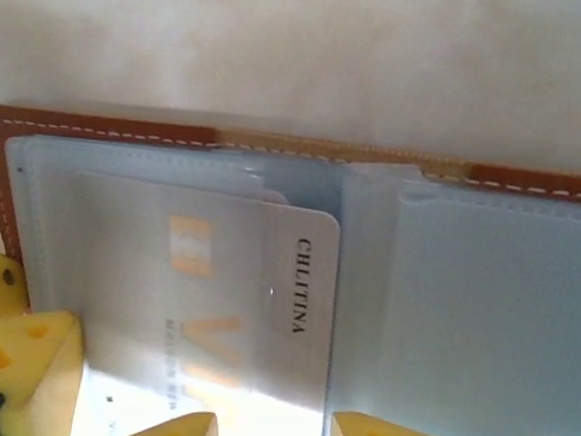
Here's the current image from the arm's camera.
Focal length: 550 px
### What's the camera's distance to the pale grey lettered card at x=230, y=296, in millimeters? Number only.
99

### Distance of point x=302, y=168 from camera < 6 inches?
Yep.

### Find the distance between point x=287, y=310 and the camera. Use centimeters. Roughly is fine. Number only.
10

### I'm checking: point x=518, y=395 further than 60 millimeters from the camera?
Yep.

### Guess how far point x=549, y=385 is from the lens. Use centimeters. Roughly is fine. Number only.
9

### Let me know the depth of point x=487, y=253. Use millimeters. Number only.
85

